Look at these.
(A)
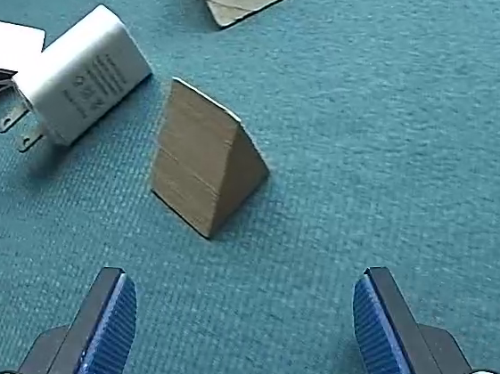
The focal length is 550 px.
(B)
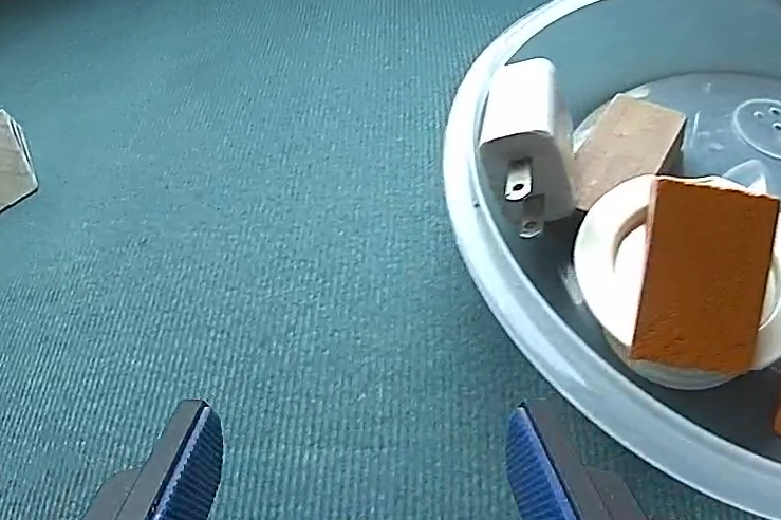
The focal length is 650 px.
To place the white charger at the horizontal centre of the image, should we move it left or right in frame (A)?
Right
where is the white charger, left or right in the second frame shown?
Right
